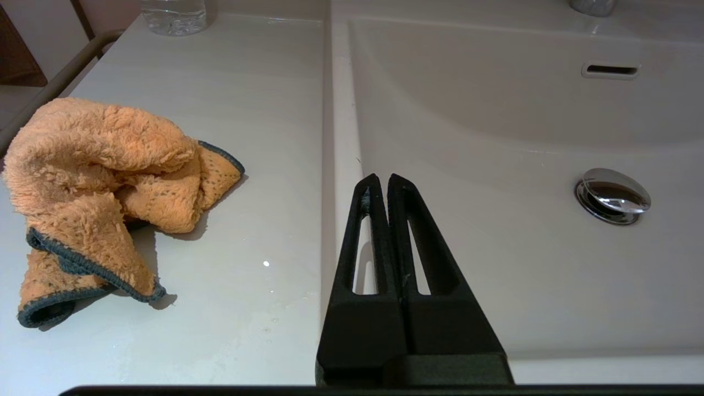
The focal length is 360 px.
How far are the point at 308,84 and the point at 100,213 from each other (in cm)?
23.8

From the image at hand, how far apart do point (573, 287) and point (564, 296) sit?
14 millimetres

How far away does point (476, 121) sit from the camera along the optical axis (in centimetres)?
39.9

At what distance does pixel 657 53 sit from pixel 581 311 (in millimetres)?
295

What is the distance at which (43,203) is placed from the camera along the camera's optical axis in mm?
156

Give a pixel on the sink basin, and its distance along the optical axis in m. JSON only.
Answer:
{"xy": [495, 143], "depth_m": 0.407}

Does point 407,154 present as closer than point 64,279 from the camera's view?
No

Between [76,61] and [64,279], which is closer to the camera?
[64,279]

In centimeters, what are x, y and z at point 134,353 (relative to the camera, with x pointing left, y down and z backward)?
(11.3, 7.8, -18.4)

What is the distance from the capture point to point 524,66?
0.37 metres

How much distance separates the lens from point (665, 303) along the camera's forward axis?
0.30 meters

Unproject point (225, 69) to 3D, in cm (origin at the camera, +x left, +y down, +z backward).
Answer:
(13.0, -13.8, -36.7)

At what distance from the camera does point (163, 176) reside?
22.0 centimetres

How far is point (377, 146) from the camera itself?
1.079 ft

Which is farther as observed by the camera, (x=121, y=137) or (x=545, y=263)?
(x=545, y=263)

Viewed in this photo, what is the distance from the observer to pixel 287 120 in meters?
0.32

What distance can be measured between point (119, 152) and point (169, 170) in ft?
0.10

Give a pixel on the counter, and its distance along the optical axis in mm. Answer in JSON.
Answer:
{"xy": [236, 138], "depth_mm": 298}

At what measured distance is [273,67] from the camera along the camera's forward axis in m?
0.38

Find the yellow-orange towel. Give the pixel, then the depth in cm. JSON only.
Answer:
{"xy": [105, 187], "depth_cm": 20.1}
